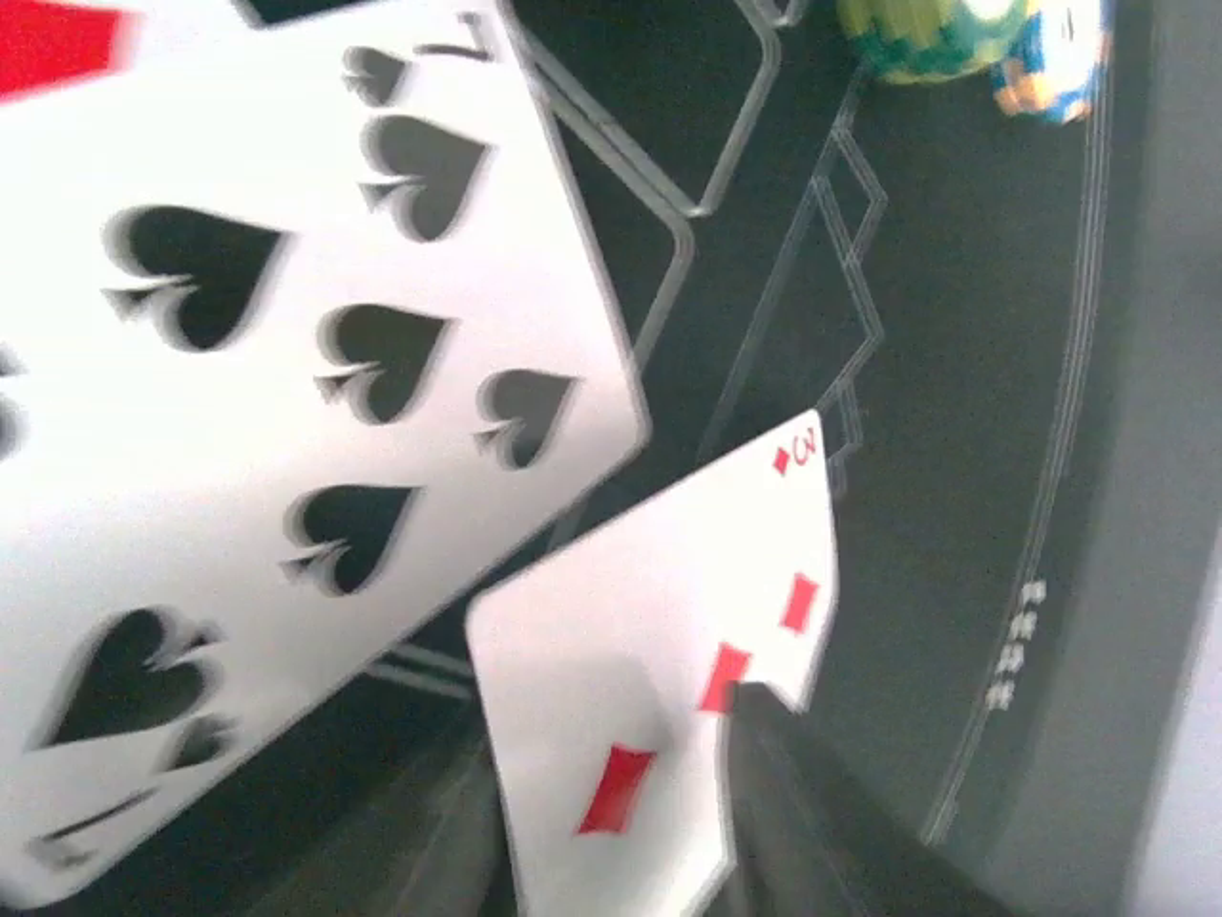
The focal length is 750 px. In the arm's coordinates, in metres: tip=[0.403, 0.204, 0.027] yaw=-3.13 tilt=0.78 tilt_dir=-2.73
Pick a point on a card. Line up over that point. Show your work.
Card: at (294, 409)
Where the gripper would land: (624, 721)
Gap right in the picture: about -0.034 m
Gap up in the picture: about 0.041 m
Picture right, in the arm's axes = (cos(yaw), sin(yaw)) = (cos(-3.13), sin(-3.13)) = (-1.000, -0.012)
Picture up, in the arm's axes = (-sin(yaw), cos(yaw)) = (0.012, -1.000)
Move = gap right * picture right + gap up * picture up = -0.034 * (-1.000, -0.012) + 0.041 * (0.012, -1.000) = (0.034, -0.041) m
New position = tip + move = (0.403, 0.204) + (0.034, -0.041) = (0.437, 0.163) m
Length of the move = sqrt(0.034^2 + (-0.041)^2) = 0.053 m
Lined up to begin with (within 0.02 m)? 0.053 >= 0.02, so no
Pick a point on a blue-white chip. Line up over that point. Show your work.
Blue-white chip: at (1045, 77)
Where the gripper would land: (624, 721)
Gap right in the picture: about 0.131 m
Gap up in the picture: about 0.103 m
Picture right, in the arm's axes = (cos(yaw), sin(yaw)) = (cos(-3.13), sin(-3.13)) = (-1.000, -0.012)
Picture up, in the arm's axes = (-sin(yaw), cos(yaw)) = (0.012, -1.000)
Move = gap right * picture right + gap up * picture up = 0.131 * (-1.000, -0.012) + 0.103 * (0.012, -1.000) = (-0.130, -0.105) m
New position = tip + move = (0.403, 0.204) + (-0.130, -0.105) = (0.273, 0.099) m
Length of the move = sqrt((-0.130)^2 + (-0.105)^2) = 0.167 m
Lined up to begin with (within 0.02 m)? 0.167 >= 0.02, so no
